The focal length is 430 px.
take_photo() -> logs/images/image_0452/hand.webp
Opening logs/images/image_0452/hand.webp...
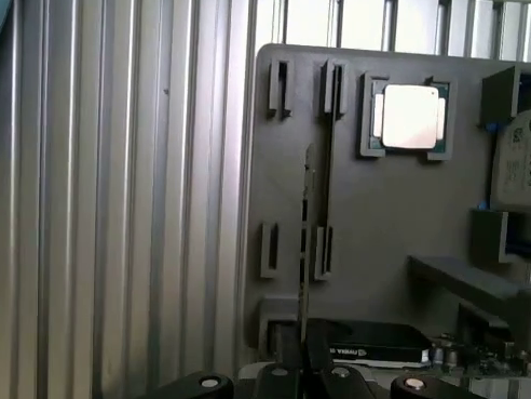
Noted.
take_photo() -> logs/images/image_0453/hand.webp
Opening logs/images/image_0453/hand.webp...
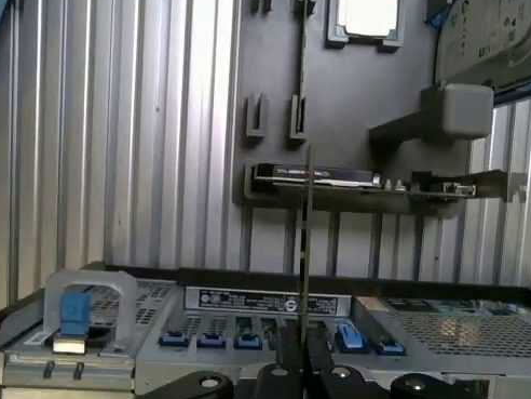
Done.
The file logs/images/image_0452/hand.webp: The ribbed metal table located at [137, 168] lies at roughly 0.30 metres from the camera.
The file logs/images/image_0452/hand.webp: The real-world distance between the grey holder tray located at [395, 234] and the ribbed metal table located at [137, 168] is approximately 0.19 metres.
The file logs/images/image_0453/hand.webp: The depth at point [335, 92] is 0.37 metres.
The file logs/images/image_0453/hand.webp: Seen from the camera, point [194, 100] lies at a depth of 0.37 metres.
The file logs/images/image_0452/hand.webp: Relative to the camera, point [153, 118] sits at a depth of 0.30 metres.
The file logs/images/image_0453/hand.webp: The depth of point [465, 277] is 0.39 metres.
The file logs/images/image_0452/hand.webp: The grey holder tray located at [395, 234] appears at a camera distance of 0.31 metres.
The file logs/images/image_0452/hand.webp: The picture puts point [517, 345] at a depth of 0.18 metres.
